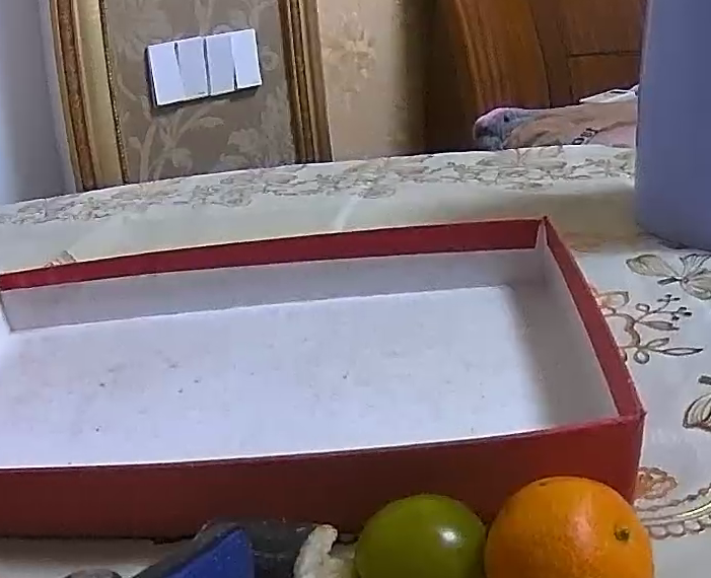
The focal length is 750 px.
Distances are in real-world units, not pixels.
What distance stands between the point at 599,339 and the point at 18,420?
9.96 inches

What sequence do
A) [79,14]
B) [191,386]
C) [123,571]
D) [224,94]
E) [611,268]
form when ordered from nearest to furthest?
1. [123,571]
2. [191,386]
3. [611,268]
4. [79,14]
5. [224,94]

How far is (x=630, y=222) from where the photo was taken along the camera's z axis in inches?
18.26

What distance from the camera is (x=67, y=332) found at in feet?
1.322

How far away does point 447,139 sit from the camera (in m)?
1.316

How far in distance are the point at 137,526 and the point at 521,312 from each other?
0.202 meters

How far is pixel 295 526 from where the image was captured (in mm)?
181

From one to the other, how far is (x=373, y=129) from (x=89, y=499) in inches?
45.25

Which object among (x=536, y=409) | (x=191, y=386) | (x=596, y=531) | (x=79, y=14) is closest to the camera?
(x=596, y=531)

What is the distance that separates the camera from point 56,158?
1070 millimetres

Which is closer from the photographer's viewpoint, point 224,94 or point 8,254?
point 8,254

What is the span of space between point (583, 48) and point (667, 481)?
1.351m

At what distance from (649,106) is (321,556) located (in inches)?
14.36

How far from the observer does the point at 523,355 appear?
1.015 ft

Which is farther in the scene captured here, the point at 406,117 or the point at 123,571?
the point at 406,117

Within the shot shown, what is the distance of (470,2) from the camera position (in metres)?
1.239

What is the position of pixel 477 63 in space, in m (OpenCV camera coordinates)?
(0.197, -0.388, 1.245)

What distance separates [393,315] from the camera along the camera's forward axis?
36.1cm

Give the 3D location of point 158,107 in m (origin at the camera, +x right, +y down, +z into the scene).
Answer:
(-0.291, -0.262, 1.056)

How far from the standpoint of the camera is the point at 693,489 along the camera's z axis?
21.5cm

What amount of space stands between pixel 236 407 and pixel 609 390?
0.482 ft

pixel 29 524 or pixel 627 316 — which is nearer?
pixel 29 524

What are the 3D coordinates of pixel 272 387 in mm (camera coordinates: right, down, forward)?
(-35, 40, 312)
